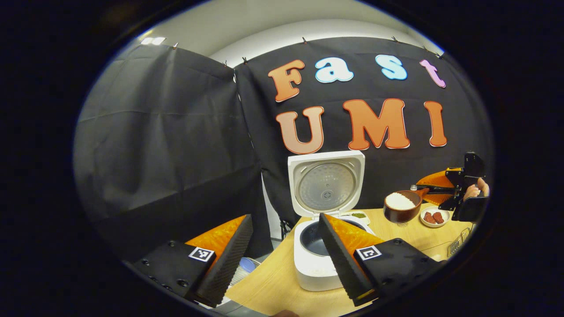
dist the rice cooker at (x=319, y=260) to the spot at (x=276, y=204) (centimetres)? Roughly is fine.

91

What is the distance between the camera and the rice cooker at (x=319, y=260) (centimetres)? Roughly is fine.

25

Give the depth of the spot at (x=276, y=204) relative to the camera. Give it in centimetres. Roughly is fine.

114

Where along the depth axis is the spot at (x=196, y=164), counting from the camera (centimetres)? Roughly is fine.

57

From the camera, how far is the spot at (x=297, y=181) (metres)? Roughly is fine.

0.42

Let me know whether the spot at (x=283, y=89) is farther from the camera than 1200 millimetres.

no

